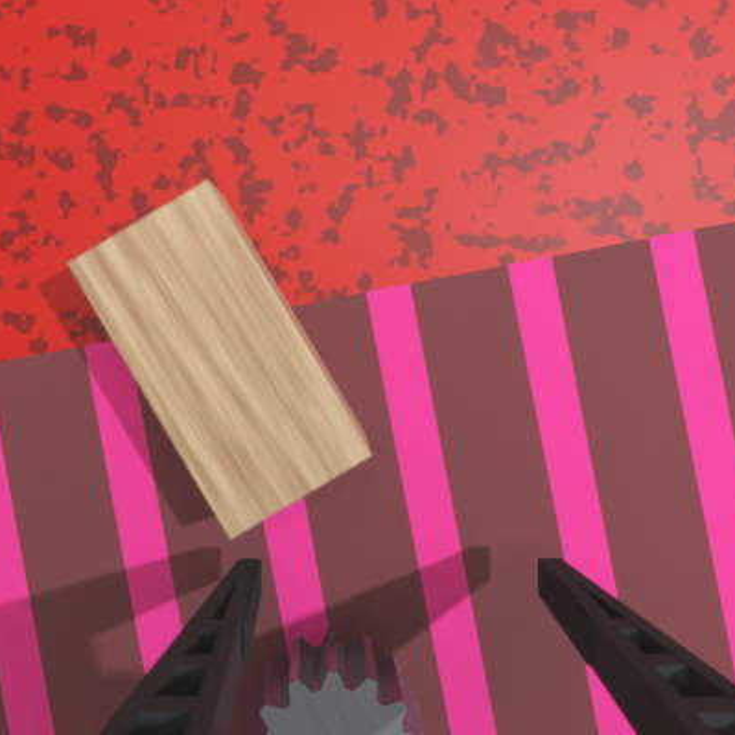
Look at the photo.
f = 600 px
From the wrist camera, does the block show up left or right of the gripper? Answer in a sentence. With respect to the fingers, the block is located on the left.
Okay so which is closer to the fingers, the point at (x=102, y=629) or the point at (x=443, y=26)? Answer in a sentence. Of the two candidates, the point at (x=102, y=629) and the point at (x=443, y=26), the one nearest the TCP is the point at (x=102, y=629).
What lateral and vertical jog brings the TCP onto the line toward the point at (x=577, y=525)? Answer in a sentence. The in-plane displacement between the gripper axis and the point at (x=577, y=525) amounts to 4.9 cm right and 0.5 cm up.
